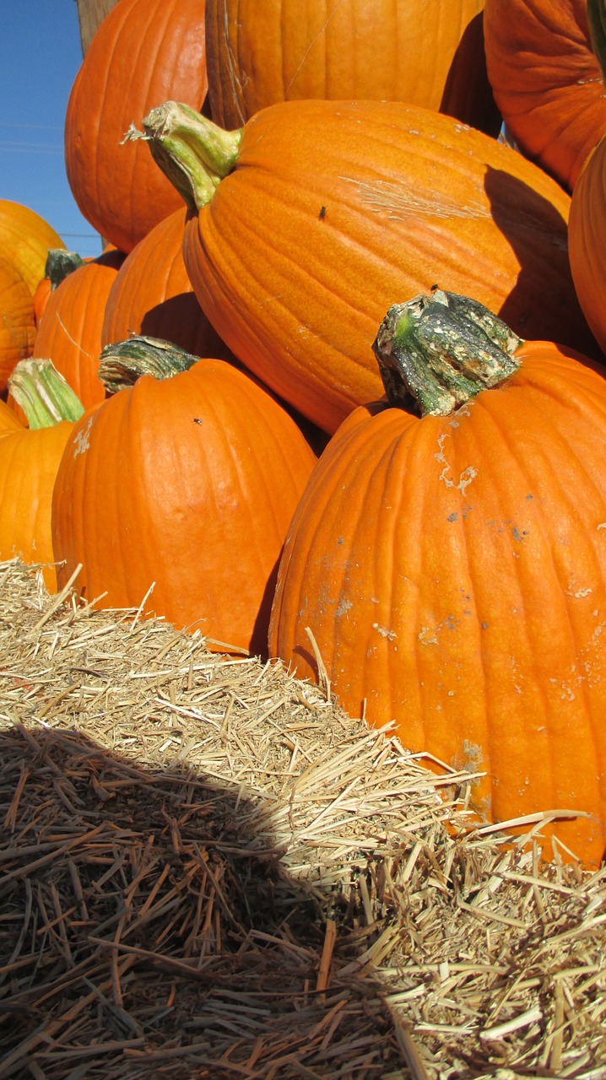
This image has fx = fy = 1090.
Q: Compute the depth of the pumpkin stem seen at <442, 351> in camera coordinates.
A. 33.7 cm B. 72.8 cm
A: B.
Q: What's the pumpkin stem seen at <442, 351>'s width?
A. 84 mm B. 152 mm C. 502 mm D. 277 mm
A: A.
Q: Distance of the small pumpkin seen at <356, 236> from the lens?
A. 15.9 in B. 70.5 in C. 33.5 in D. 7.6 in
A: C.
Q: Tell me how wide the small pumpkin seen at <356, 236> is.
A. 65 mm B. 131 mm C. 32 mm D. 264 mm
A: D.
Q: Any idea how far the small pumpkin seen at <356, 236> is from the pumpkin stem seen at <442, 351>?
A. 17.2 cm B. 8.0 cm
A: A.
